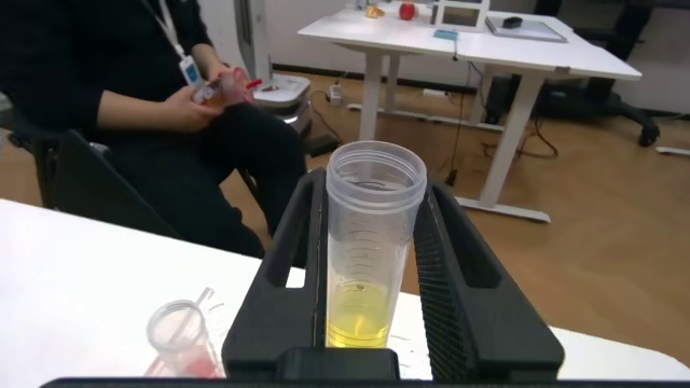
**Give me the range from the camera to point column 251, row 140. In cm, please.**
103.4 cm

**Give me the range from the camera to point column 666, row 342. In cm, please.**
113.5 cm

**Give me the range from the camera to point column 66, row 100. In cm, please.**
71.5 cm

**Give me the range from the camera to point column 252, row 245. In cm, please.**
93.2 cm

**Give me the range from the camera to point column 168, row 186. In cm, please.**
77.6 cm

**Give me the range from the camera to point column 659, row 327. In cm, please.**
117.9 cm

